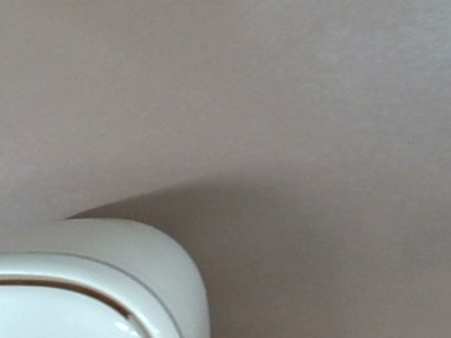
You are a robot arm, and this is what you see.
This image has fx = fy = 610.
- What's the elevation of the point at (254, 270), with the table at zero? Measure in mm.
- 0 mm
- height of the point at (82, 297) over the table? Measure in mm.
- 135 mm
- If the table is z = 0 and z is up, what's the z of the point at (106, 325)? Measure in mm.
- 134 mm
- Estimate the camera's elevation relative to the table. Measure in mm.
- 335 mm
